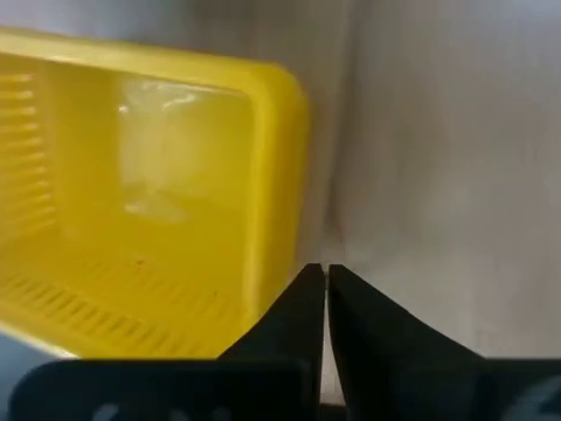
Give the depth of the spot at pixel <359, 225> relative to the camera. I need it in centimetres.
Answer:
21.6 centimetres
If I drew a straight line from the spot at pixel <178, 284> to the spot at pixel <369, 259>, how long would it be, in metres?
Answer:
0.124 metres
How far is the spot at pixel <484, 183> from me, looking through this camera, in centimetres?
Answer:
18.3 centimetres
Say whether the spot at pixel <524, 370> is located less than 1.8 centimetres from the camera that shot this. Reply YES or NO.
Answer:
NO
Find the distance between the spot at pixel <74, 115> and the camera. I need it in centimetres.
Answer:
23.8 centimetres
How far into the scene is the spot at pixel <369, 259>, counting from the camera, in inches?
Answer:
8.7 inches
